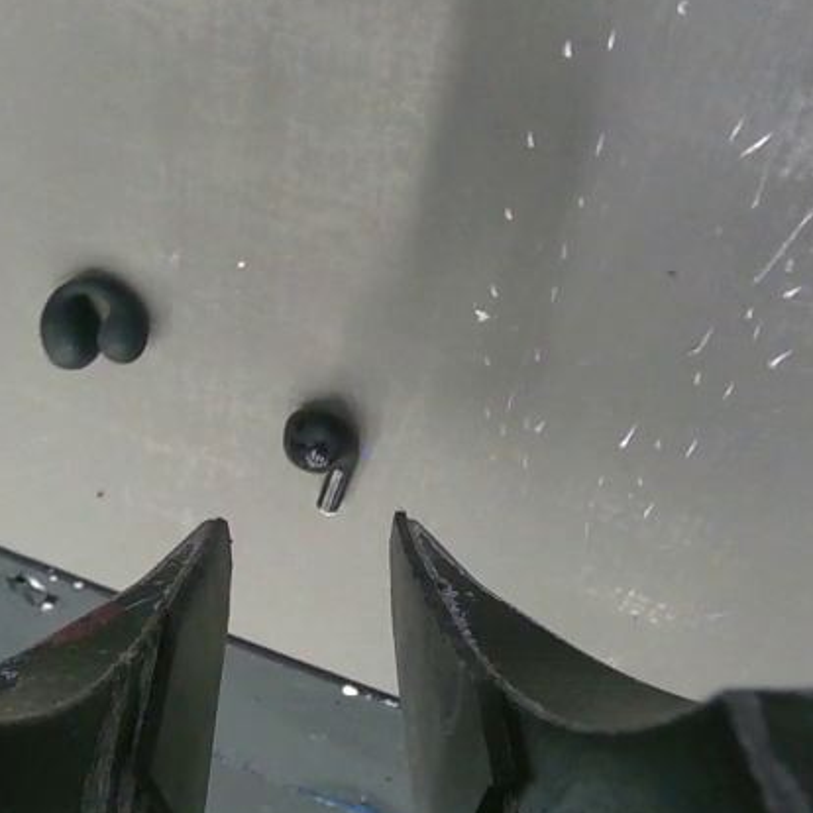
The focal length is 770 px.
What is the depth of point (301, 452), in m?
0.185
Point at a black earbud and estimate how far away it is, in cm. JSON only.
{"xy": [91, 315], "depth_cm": 19.1}
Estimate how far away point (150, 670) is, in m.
0.080
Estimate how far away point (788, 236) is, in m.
0.133
